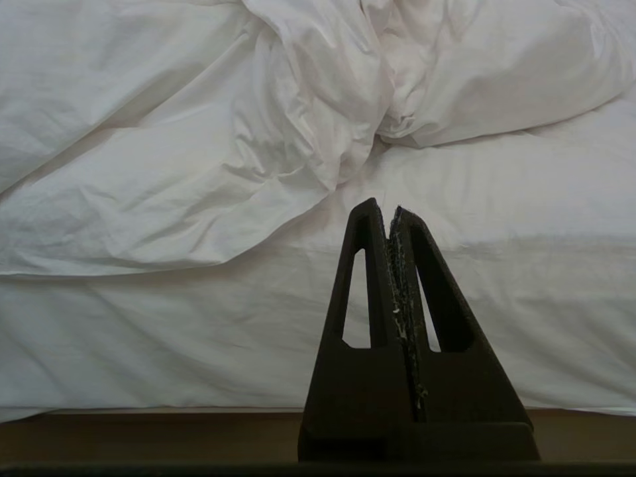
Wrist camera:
camera depth of the bed located at (529, 332): 39.3 cm
Euclidean distance the surface at (86, 291) to the bed located at (529, 332): 42.5 cm
the surface at (589, 123) camera depth: 47.0 cm
closest to lens, the surface at (196, 93) or the surface at (529, 239): the surface at (529, 239)
